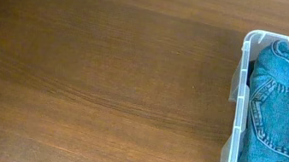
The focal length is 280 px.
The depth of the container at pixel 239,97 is 444 mm.
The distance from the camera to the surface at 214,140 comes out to 549 mm.
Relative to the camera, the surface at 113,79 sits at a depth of 602 mm.
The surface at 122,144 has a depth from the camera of 541 mm.
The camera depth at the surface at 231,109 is 578 mm.
